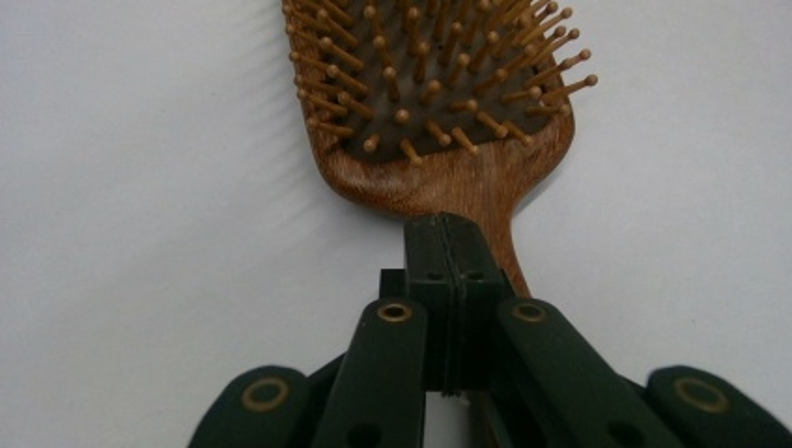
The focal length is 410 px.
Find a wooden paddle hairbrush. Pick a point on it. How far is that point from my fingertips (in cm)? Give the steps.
Where the fingertips would meet: pixel (433, 247), depth ~ 11.2 cm
Wooden paddle hairbrush: pixel (432, 92), depth ~ 9.7 cm
Ahead = object depth - fingertip depth = 9.7 - 11.2 = -1.5 cm
Right of the fingertips ~ -0.2 cm
Down from the fingertips ~ -3.8 cm
Straight-line distance = sqrt(ahead**2 + right**2 + down**2) = sqrt((-1.5)**2 + (-0.2)**2 + (-3.8)**2) = 4.1 cm
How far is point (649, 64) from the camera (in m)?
0.15
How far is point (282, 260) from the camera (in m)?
0.12
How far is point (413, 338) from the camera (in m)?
0.06
